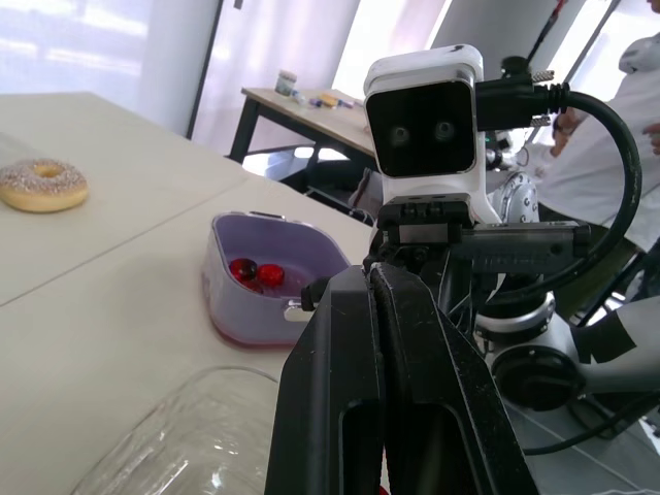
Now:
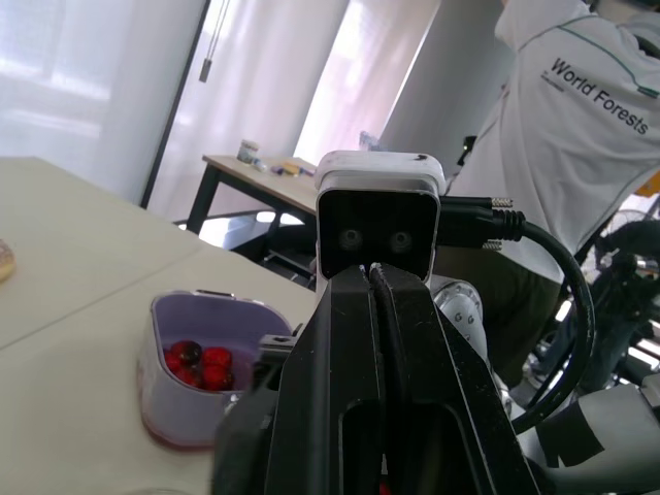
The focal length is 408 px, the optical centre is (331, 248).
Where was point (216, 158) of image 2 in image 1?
[254, 90]
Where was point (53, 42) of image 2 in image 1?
out of view
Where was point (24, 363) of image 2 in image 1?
[108, 272]
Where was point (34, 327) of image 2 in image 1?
[112, 243]
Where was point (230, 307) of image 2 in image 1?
[282, 228]
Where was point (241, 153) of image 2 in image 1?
[279, 85]
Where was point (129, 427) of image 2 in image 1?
[201, 327]
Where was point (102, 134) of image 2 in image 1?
[145, 68]
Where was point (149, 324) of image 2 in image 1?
[212, 239]
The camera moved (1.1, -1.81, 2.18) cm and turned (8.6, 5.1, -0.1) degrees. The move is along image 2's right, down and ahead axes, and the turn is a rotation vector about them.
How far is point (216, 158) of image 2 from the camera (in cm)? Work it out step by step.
Match in image 1: (254, 90)
Lens distortion: small
With the camera's turn undone = (254, 90) rotated by (-8.6, -5.1, 0.1) degrees = (220, 154)
Parallax in x = 220 - 216 = 4 px, too small to triangulate
Estimated depth ≈ 143.8 cm
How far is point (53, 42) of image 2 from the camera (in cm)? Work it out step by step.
Match in image 1: out of view, so can't triangulate
Estimated depth ≈ 83.6 cm
